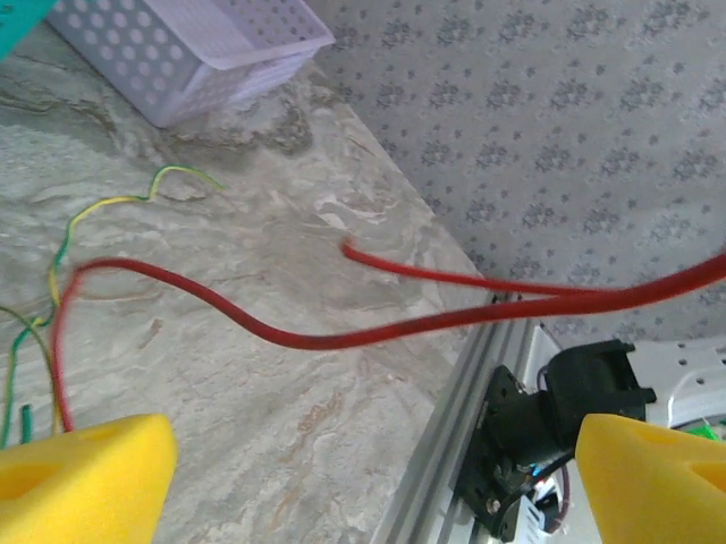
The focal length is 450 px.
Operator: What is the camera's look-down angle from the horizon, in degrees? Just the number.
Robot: 34
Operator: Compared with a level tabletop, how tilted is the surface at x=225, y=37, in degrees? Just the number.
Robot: 2
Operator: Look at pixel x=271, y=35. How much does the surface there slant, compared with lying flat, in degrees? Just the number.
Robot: 87
